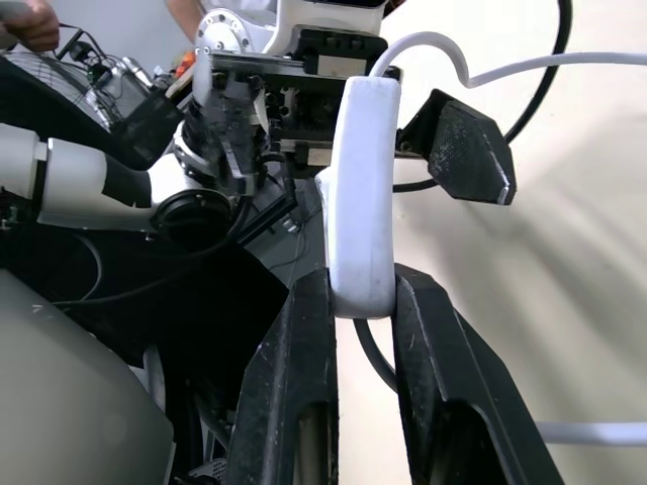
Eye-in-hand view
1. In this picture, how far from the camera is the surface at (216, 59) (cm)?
17.0
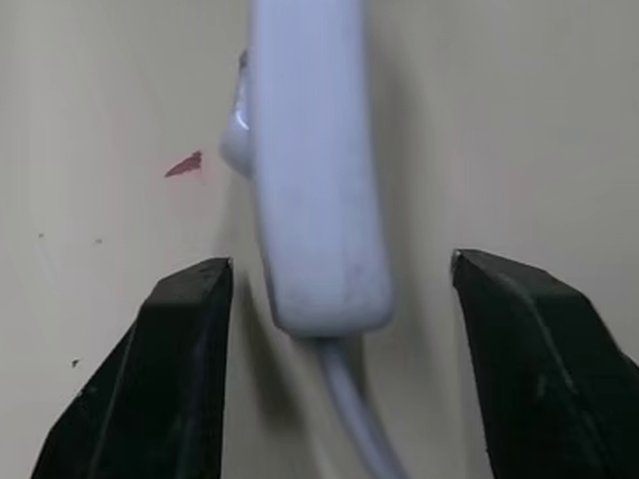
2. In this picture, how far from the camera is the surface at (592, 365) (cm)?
7.2
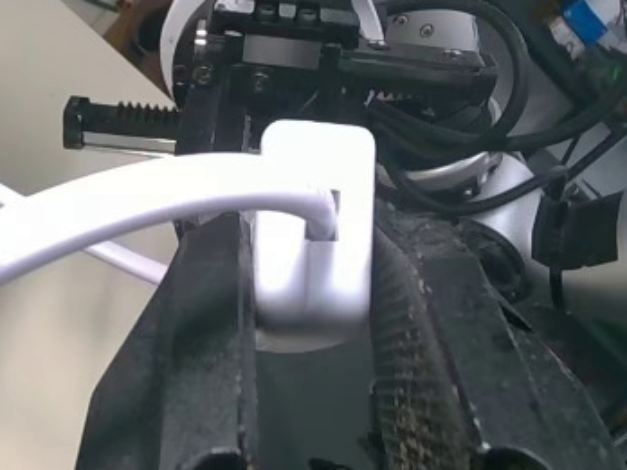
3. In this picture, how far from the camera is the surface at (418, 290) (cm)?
7.5
